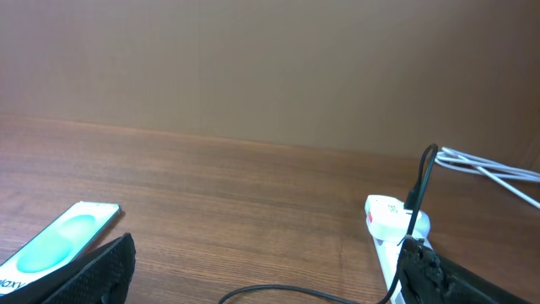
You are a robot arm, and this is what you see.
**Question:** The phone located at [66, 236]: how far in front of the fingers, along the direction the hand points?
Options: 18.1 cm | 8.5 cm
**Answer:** 18.1 cm

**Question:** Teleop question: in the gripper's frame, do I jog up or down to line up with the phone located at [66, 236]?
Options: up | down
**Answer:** down

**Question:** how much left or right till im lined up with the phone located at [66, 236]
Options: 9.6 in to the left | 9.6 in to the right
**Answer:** 9.6 in to the left

